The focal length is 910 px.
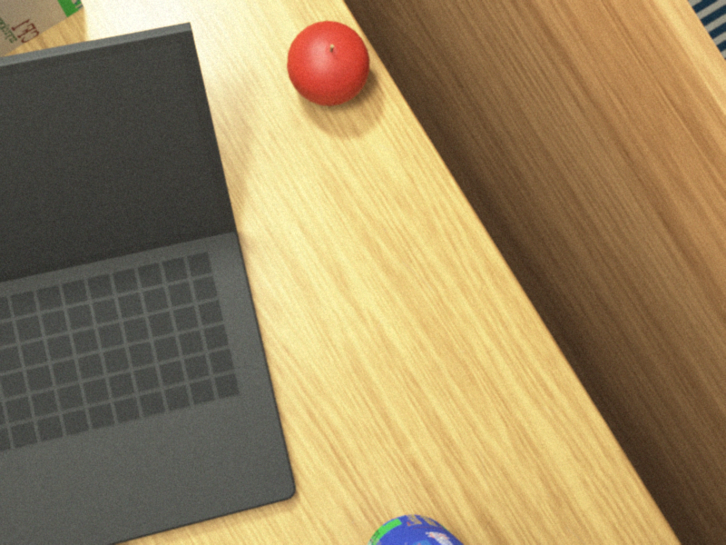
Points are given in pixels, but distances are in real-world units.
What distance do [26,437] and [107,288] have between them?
0.123 m

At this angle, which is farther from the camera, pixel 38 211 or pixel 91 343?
pixel 91 343

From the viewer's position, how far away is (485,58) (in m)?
0.869

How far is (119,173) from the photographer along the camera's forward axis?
24.52 inches

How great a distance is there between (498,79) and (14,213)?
0.464m

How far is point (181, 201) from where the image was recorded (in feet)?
2.166

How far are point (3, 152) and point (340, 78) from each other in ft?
0.803

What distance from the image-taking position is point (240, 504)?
68.2cm

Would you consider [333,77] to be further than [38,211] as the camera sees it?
Yes

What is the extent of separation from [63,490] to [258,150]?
297 millimetres

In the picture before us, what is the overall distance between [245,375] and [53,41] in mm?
302

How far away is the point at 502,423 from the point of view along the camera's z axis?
72.1cm

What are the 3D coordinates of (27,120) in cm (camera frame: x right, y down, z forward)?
(-21.0, -9.5, 56.8)

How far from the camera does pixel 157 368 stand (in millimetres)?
685

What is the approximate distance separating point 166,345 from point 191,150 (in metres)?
0.156

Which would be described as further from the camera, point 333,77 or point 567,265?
point 567,265

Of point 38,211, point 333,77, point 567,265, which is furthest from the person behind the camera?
point 567,265

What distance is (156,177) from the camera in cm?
63.5

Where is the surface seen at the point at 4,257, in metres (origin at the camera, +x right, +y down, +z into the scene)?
(-0.260, -0.011, 0.659)

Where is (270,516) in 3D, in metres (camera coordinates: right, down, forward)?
(-0.070, 0.186, 0.695)

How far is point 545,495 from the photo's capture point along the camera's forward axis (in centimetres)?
71.9

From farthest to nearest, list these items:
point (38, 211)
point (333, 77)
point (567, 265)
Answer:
1. point (567, 265)
2. point (333, 77)
3. point (38, 211)

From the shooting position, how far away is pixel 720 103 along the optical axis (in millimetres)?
578
